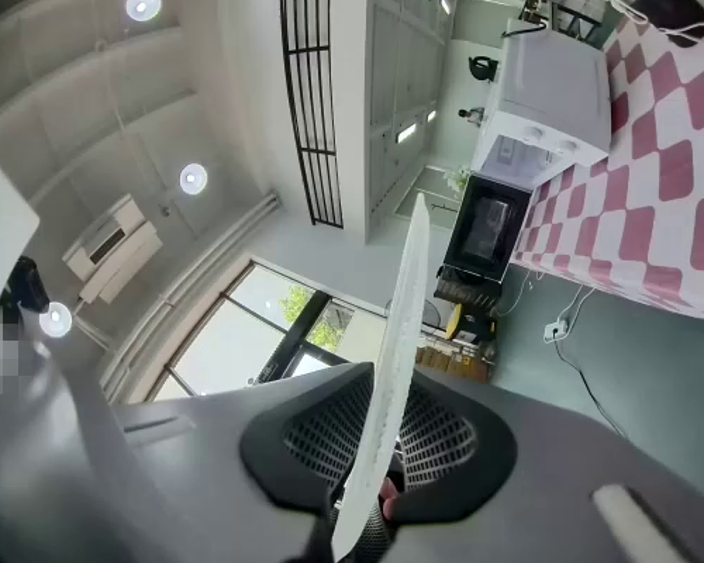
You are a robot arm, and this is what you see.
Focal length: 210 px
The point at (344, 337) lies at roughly 3.70 m from the camera.
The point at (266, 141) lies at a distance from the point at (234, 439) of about 4.87 m.
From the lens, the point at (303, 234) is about 4.73 m away.
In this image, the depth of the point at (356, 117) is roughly 2.42 m.
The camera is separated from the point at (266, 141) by 3.66 m.
